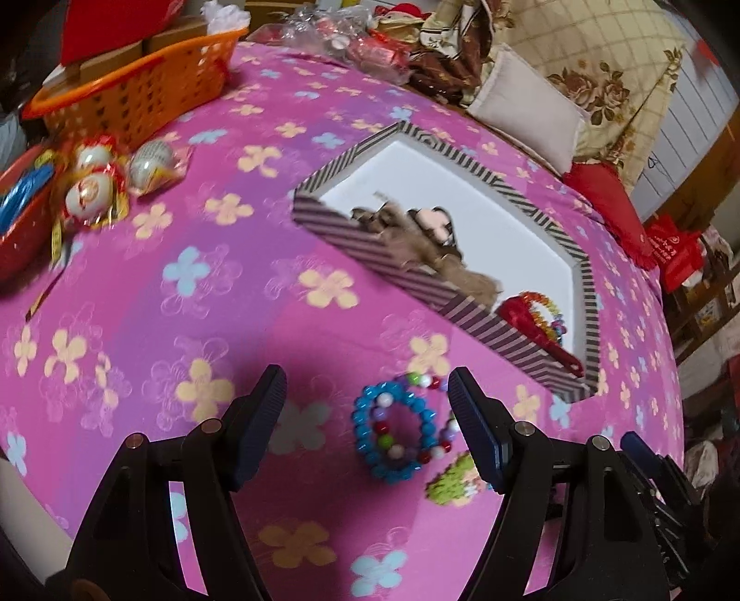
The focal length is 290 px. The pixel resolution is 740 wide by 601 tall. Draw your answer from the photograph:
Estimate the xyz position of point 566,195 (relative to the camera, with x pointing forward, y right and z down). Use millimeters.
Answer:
(461, 424, -226)

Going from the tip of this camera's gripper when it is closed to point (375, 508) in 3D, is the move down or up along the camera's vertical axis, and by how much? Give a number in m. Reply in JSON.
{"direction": "down", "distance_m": 0.094}

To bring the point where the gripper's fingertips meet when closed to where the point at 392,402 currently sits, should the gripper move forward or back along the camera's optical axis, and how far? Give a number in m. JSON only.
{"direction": "forward", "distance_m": 0.049}

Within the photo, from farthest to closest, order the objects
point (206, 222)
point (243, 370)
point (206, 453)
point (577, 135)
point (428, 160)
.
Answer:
point (577, 135) > point (428, 160) > point (206, 222) > point (243, 370) > point (206, 453)

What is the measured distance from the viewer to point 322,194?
0.822 feet

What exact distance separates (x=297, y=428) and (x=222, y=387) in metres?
0.05

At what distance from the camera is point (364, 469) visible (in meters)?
0.16

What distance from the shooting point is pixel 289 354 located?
0.18 meters

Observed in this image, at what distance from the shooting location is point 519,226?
34.3 cm

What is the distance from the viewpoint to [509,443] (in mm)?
66

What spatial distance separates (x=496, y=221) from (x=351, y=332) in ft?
0.83

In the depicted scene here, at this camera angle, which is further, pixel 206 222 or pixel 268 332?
pixel 206 222

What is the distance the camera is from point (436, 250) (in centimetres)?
21.1

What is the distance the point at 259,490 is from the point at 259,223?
0.20m

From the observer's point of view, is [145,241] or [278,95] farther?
[278,95]

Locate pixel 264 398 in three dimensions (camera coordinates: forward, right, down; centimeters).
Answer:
(8.8, -3.4, 3.2)

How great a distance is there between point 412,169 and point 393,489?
13.24 inches

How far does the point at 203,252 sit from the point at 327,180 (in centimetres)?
12.6

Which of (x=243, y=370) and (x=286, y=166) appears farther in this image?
(x=286, y=166)

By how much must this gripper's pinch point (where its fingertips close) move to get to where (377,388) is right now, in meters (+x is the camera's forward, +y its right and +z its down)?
(0.047, 0.008, 0.020)

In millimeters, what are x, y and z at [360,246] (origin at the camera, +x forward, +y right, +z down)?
(214, -4, -43)

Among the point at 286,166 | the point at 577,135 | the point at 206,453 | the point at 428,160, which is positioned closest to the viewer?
the point at 206,453

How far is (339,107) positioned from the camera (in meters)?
0.38

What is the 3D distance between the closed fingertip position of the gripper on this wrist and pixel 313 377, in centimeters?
5.8

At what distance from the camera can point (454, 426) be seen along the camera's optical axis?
179 millimetres

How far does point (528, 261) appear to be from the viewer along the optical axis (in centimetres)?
31.2

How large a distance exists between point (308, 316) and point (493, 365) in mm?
158
